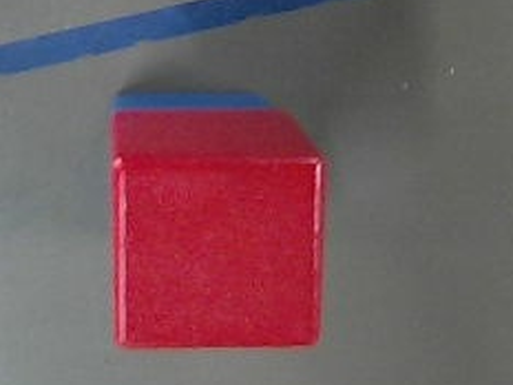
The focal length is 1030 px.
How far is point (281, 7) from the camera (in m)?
0.326
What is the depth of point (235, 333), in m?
0.248
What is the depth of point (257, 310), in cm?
24.7
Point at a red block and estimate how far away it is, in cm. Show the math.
Pixel: (220, 198)
Edge pixels: (113, 221), (321, 221)
Apparent size = 321 - 113 = 208 px
Real size ~ 4.9 cm
Depth = focal length * real size / apparent size = 1030 * 4.9 / 208 = 24.3 cm
